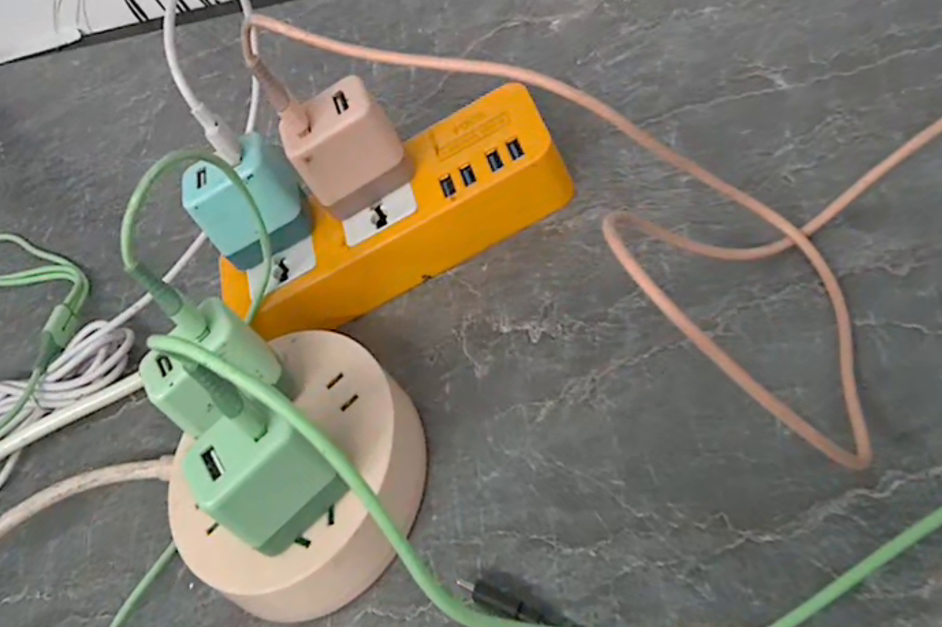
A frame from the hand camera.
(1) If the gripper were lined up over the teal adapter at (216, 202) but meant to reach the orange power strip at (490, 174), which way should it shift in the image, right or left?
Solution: right
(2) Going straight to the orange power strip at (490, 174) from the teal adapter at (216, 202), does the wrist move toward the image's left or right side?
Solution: right
